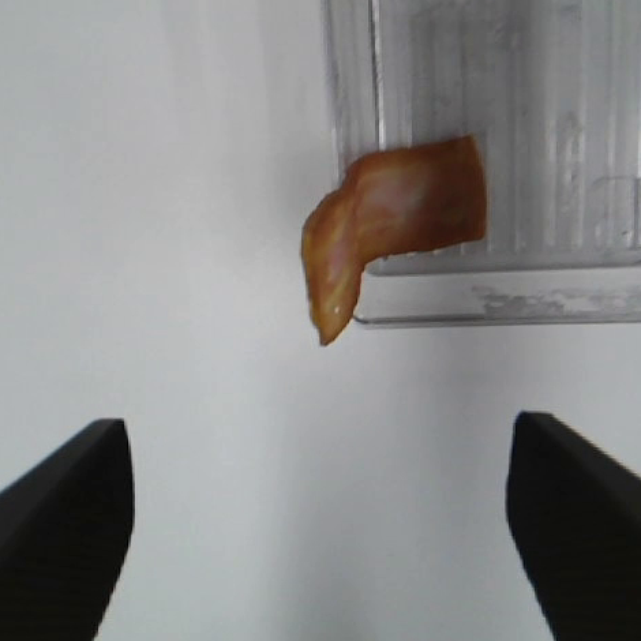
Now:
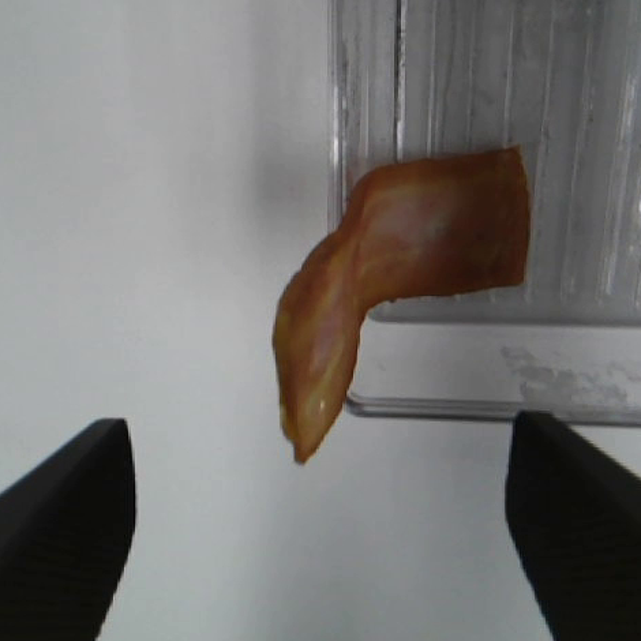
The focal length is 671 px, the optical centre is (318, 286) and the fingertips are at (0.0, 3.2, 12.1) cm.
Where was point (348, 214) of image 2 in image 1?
[346, 181]
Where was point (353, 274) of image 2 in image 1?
[353, 226]
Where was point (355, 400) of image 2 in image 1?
[361, 318]
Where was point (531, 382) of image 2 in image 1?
[492, 303]
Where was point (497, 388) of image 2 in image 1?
[466, 306]
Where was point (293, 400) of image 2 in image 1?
[317, 296]
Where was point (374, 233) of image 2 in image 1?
[367, 204]
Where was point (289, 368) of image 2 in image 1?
[313, 272]
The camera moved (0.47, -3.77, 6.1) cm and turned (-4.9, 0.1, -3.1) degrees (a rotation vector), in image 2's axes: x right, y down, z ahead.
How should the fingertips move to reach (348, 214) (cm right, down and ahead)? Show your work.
Same point in image 1: (346, 181)
Lens distortion: small
Corrected for the turn = (346, 181) rotated by (4.9, -0.1, 3.1) degrees = (353, 123)
Disparity in y = 123 - 214 = -91 px
Pixels from centre = 123 - 286 = -163 px
Depth = (focal length * move down - pixels from centre * move ahead) / disparity = (671 * (-3.77) - (-163) * 6.1) / (-91) = (-2529.67 - (-994.3)) / (-91) = -1535.37 / (-91) = 16.9 cm
Right of the camera = (x - centre x) * depth / focal length = (348 - 318) * 16.9 / 671 = 0.8 cm
Down from the camera = (y - centre y) * depth / focal length = (214 - 286) * 16.9 / 671 = -1.8 cm
From the fingertips = (right, down, depth) - fingertips = (0.8, -1.8, 16.9) - (0.0, 3.2, 12.1) = (0.8, -5.0, 4.8) cm
Between the fingers? no
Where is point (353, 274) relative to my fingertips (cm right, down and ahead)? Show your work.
Same point in image 1: (353, 226)
Lens distortion: small
Corrected for the turn = (353, 226) rotated by (4.9, -0.1, 3.1) degrees = (357, 170)
Disparity in y = 170 - 274 = -104 px
Pixels from centre = 170 - 286 = -116 px
Depth = (focal length * move down - pixels from centre * move ahead) / disparity = (671 * (-3.77) - (-116) * 6.1) / (-104) = (-2529.67 - (-707.6)) / (-104) = -1822.07 / (-104) = 17.5 cm
Right of the camera = (x - centre x) * depth / focal length = (353 - 318) * 17.5 / 671 = 0.9 cm
Down from the camera = (y - centre y) * depth / focal length = (274 - 286) * 17.5 / 671 = -0.3 cm
From the fingertips = (right, down, depth) - fingertips = (0.9, -0.3, 17.5) - (0.0, 3.2, 12.1) = (0.9, -3.5, 5.4) cm
Between the fingers? no
